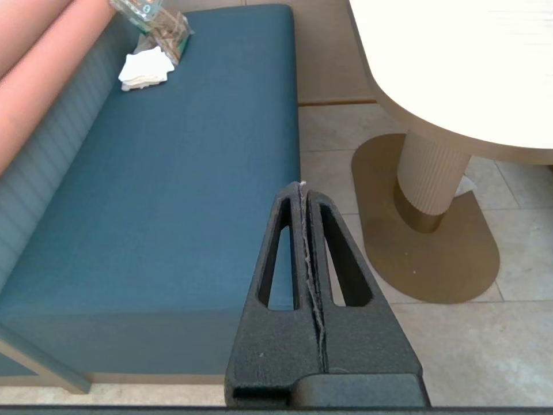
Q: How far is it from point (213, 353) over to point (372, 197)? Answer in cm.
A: 79.9
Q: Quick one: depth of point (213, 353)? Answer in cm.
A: 73.2
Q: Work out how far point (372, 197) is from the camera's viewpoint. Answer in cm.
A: 130.8
